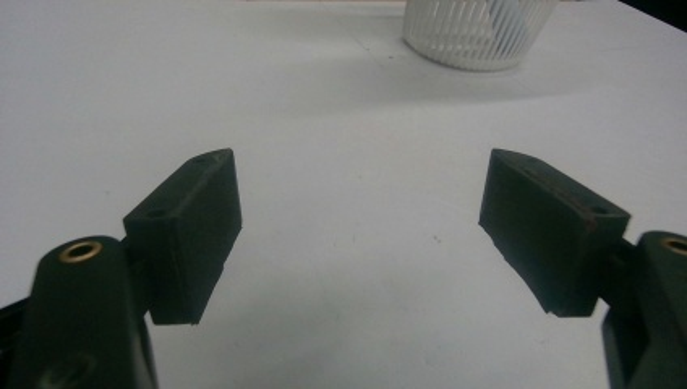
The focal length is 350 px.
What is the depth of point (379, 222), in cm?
18.0
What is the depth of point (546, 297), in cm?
8.5
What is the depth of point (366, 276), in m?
0.158
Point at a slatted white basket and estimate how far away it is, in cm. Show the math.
Location: (473, 34)
Endpoints: (404, 35), (535, 35)
Size in the image = 535 − 404 = 131 px
Actual size ≈ 11.6 cm
Distance from the camera = focal length × actual size / size in the image = 350 × 11.6 / 131 = 31.0 cm
